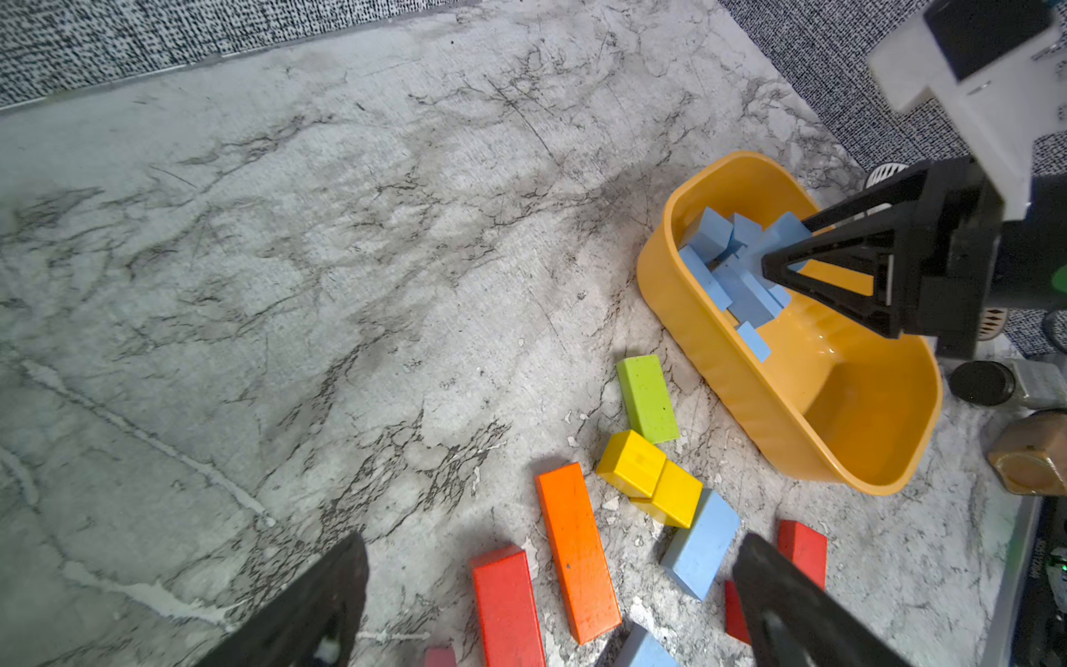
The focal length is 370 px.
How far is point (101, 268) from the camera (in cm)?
20.3
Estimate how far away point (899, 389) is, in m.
0.299
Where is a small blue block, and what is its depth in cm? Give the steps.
Location: (698, 547)
Endpoints: (680, 585), (724, 500)
Span in pixels = √((724 - 680)² + (585 - 500)²) = 96 px
True span ≈ 5.9 cm
Distance from the camera = focal length · true span / span in pixels = 370 · 5.9 / 96 = 22.7 cm
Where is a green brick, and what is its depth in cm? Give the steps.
Location: (646, 397)
Endpoints: (625, 405), (668, 394)
Span in pixels = √((668 - 625)² + (405 - 394)²) = 44 px
True span ≈ 3.3 cm
Distance from the camera = focal length · true span / span in pixels = 370 · 3.3 / 44 = 27.8 cm
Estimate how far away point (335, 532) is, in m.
0.198
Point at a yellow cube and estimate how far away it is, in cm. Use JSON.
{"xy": [631, 462], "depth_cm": 22.8}
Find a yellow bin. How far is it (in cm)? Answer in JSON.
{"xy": [835, 406], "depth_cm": 32.1}
